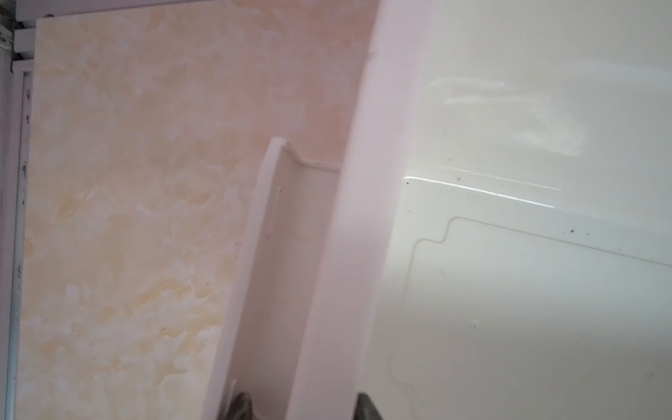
A string stretched from the spot at pixel (x=192, y=121) to the spot at pixel (x=192, y=206) would measure 6.6 centimeters.
Looking through the camera, the spot at pixel (x=48, y=228) is about 23.6 centimeters away.
From the viewpoint of this photo, the spot at pixel (x=192, y=121) is 25.1 centimeters away.
The spot at pixel (x=585, y=234) has a depth from the camera of 23.8 centimeters.
Relative to the camera, the spot at pixel (x=192, y=206) sits at a depth of 24.0 centimeters.
The segment joining the spot at pixel (x=585, y=234) and the spot at pixel (x=31, y=289) has a length of 42.7 centimeters.
